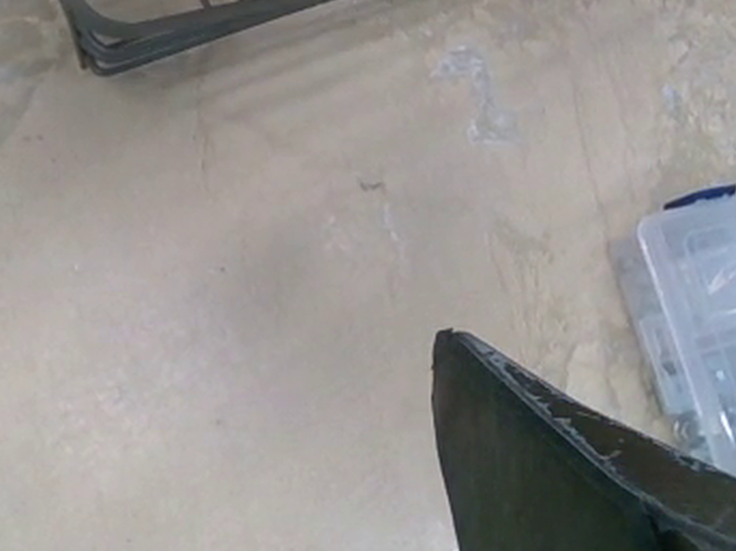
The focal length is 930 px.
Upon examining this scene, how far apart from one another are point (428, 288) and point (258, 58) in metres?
0.140

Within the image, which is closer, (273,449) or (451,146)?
(273,449)

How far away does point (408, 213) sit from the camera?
1.514ft

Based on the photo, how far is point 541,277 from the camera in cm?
48.0

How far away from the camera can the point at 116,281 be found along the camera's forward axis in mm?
402

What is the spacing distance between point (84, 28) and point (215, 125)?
7.7cm

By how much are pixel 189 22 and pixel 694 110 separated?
0.953ft

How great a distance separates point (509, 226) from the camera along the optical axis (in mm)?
480

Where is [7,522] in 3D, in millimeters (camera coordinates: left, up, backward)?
(147, -100, -367)

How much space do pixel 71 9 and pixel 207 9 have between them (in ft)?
0.213

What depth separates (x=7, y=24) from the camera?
407 millimetres

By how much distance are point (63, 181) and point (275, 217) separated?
0.329 ft

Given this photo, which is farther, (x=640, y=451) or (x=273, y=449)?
(x=273, y=449)

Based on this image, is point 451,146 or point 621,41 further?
point 621,41

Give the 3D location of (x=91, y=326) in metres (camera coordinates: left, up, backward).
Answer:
(0.121, -0.023, -0.395)

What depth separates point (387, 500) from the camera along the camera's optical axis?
1.403 ft

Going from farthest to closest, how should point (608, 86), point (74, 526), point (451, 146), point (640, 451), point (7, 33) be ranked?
point (608, 86)
point (451, 146)
point (7, 33)
point (74, 526)
point (640, 451)

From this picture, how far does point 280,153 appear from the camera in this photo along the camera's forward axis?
0.443 meters

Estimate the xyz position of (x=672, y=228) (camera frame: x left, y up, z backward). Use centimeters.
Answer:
(-14.4, 2.4, -47.2)

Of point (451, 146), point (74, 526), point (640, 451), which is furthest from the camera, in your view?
point (451, 146)

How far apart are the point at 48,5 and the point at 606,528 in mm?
401

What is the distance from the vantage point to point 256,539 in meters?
0.403

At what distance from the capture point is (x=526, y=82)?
503mm
